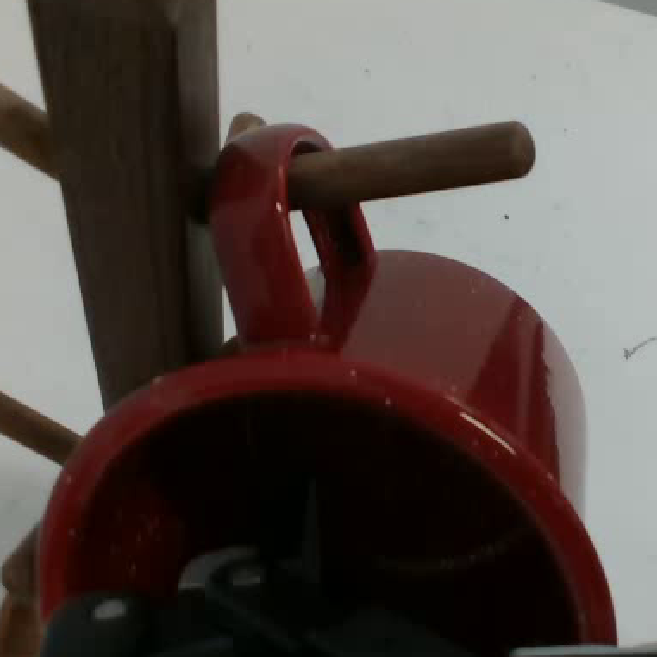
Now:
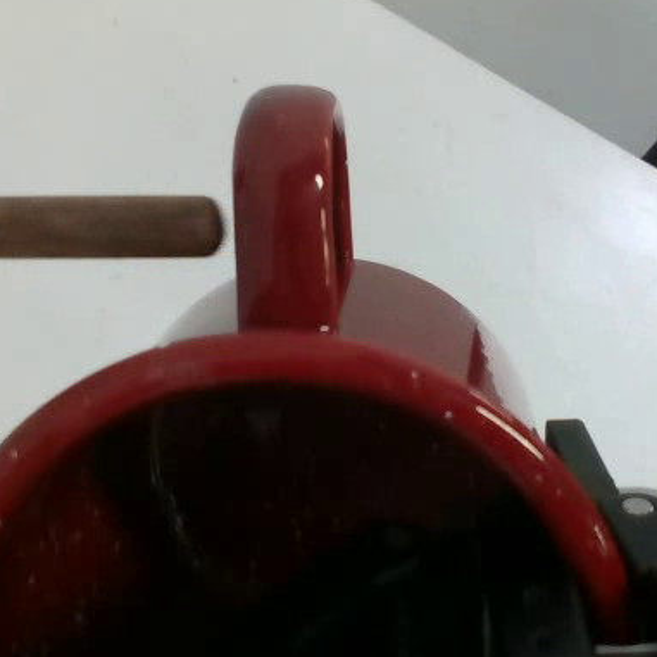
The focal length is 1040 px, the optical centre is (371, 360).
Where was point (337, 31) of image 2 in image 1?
[452, 1]
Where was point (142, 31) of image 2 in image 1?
[274, 45]
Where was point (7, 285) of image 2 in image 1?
hidden
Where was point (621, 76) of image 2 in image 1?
out of view
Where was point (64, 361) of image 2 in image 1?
hidden
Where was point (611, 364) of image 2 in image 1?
out of view
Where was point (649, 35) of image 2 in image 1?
out of view
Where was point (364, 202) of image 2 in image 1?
hidden
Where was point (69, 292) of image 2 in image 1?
hidden
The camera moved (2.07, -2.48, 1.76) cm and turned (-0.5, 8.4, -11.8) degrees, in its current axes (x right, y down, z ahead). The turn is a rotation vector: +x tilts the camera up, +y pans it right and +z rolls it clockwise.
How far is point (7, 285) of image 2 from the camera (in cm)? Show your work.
Same point in image 1: hidden, so can't triangulate
Estimated depth ≈ 47.0 cm
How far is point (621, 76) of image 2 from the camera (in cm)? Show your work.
Same point in image 1: out of view, so can't triangulate
Estimated depth ≈ 102.3 cm
